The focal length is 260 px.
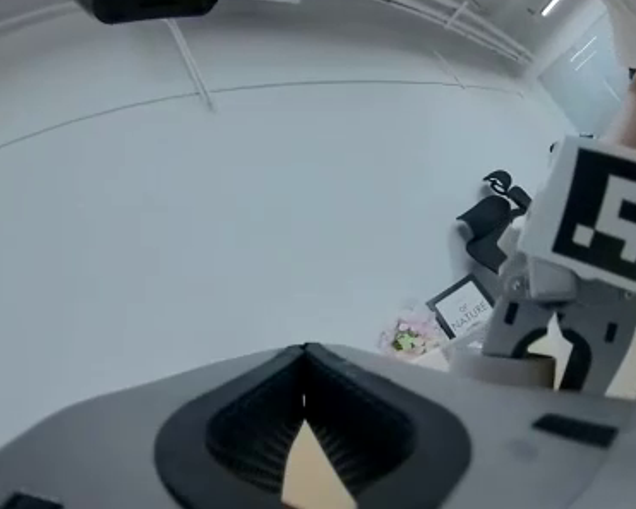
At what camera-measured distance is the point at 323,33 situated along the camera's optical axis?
149.7 cm

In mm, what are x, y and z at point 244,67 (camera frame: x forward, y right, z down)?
(1106, -375, -976)

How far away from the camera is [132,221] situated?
0.73 metres

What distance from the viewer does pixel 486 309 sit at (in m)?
0.60

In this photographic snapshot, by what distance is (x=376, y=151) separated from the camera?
125.0 centimetres

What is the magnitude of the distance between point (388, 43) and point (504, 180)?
153.1cm

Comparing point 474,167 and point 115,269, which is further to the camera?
point 474,167

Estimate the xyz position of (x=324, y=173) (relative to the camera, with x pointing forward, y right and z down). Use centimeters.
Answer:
(107.6, 3.3, -34.6)

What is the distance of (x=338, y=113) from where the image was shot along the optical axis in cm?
124.1

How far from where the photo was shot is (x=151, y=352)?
64.8 cm

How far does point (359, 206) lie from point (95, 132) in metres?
1.14

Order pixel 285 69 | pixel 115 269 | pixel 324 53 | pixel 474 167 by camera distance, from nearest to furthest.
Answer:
pixel 115 269, pixel 285 69, pixel 324 53, pixel 474 167

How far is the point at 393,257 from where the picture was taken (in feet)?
3.54

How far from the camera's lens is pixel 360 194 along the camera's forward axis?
1.12m

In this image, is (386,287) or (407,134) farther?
(407,134)

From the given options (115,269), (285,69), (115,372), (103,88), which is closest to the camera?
(115,372)

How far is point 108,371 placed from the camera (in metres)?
0.58

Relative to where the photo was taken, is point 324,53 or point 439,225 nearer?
point 439,225

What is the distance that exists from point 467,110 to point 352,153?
1554mm

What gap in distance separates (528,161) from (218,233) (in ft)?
9.55

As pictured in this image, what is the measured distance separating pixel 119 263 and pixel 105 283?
7.7cm

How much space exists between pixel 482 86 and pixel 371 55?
173.6 centimetres

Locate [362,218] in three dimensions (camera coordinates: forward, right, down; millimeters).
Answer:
(1081, 189, -150)
